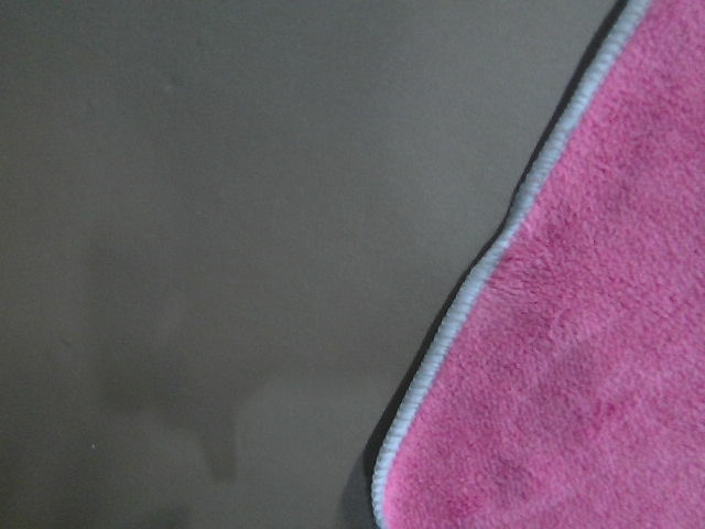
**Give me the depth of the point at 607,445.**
16.5 cm

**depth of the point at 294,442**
17.2 cm

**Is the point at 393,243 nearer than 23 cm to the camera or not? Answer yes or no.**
yes

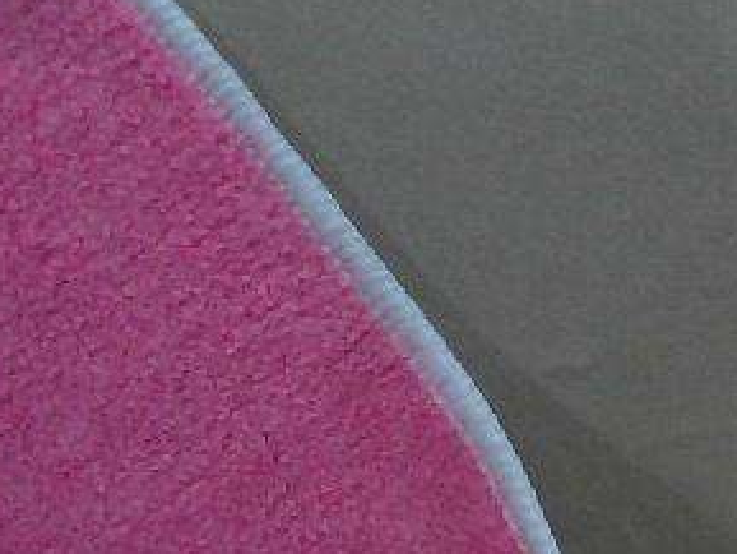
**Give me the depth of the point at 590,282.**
18.8 cm

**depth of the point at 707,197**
18.5 cm

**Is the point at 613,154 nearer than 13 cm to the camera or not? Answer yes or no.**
no

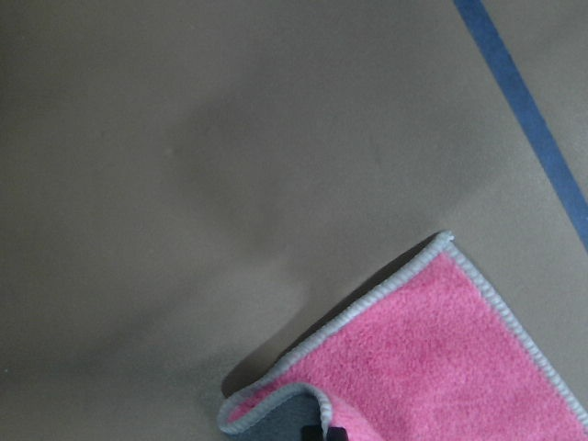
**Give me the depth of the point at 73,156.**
18.0 cm

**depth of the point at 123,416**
20.0 cm

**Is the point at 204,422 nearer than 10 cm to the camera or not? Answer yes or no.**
no

